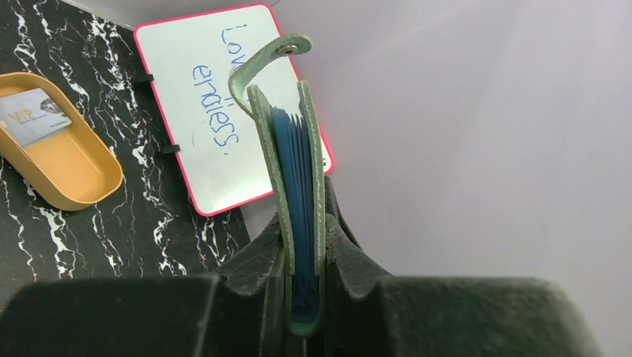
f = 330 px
**Question:** Does point <30, 231> fall at a range of less than 200 mm from the camera? Return JSON.
**Answer:** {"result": false}

**Question:** Report the point-to-point distance between point <233, 140> and point <378, 68>. Measure in millimetres. Return JSON.
**Answer:** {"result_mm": 333}

**Question:** Say the depth of point <285, 221>. Measure in millimetres. Return JSON.
**Answer:** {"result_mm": 102}

**Question:** What's the distance to point <378, 68> from the camera position, in millimetres? Return JSON.
**Answer:** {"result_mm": 680}

**Question:** please estimate depth for point <384, 204>
Measure in millimetres. Return JSON.
**Answer:** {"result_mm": 671}

**Question:** Give me the range from the camera to point <199, 220>. Measure in millimetres. Return JSON.
**Answer:** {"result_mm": 653}

**Question:** How far away does point <233, 140> sit from the point where this was shot, in millimetres? Return JSON.
**Answer:** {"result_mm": 659}

**Question:** How far from the camera would you say point <350, 17> is, in millimetres? Return JSON.
**Answer:** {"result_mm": 708}

